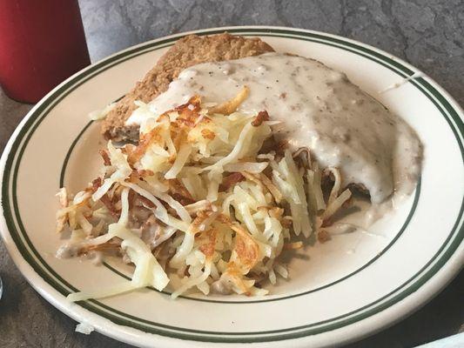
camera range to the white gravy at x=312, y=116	61 centimeters.
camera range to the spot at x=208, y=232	56 centimeters.
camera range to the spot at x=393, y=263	54 centimeters.
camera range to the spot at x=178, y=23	82 centimeters.
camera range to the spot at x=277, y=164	59 centimeters.
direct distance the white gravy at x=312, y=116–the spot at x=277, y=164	5 centimeters.
